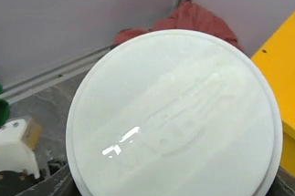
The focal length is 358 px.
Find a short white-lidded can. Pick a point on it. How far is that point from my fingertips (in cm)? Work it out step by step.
Where the fingertips would meet: pixel (173, 159), depth ≈ 14.9 cm
Short white-lidded can: pixel (173, 135), depth ≈ 10.6 cm
Forward = object depth - fingertip depth = 10.6 - 14.9 = -4.3 cm
Right of the fingertips ≈ 0.1 cm
Down from the fingertips ≈ -1.2 cm
Total distance = sqrt(forward^2 + right^2 + down^2) = sqrt((-4.3)^2 + 0.1^2 + (-1.2)^2) = 4.5 cm
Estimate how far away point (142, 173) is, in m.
0.102
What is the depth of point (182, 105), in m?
0.108
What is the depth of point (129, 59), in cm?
11.3
